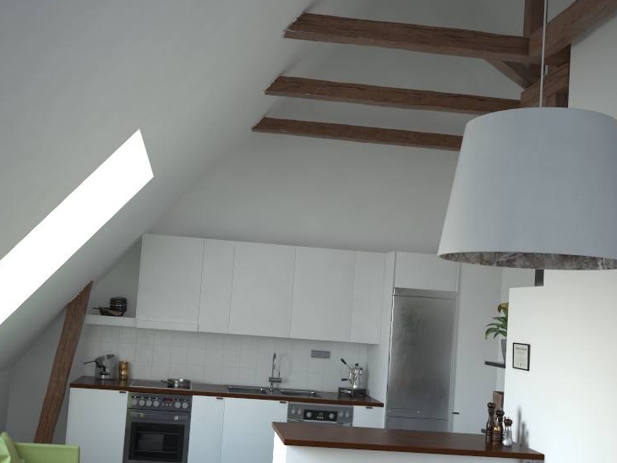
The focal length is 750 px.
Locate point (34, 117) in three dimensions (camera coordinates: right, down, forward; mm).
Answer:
(-939, -390, 2530)

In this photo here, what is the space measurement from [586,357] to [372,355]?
3.40 meters

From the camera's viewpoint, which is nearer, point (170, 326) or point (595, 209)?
point (595, 209)

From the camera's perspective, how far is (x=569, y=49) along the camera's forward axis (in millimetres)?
5116

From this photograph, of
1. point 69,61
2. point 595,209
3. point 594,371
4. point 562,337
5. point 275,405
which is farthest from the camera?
point 275,405

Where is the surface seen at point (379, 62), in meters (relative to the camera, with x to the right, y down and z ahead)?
(0.75, -1.82, 8.19)

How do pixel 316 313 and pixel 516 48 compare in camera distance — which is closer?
pixel 516 48

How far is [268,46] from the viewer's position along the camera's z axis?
4858 mm

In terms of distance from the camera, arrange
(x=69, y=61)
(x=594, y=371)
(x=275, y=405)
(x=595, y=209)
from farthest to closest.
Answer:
(x=275, y=405) > (x=594, y=371) > (x=595, y=209) > (x=69, y=61)

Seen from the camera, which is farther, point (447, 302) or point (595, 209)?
point (447, 302)

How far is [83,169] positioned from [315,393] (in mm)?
4626

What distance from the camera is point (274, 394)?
6978 millimetres

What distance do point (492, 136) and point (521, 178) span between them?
0.68 feet

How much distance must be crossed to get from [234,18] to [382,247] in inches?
183

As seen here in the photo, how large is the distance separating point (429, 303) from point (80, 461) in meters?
3.55

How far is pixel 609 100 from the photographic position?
4502 millimetres

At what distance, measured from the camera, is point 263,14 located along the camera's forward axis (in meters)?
4.06

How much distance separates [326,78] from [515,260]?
5257 millimetres

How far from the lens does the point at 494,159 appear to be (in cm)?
267

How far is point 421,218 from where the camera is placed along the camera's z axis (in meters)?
8.09

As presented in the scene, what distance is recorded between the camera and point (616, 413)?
411 centimetres

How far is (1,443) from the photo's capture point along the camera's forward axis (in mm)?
5005

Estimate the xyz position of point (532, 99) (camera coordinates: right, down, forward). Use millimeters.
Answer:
(1614, -955, 5589)
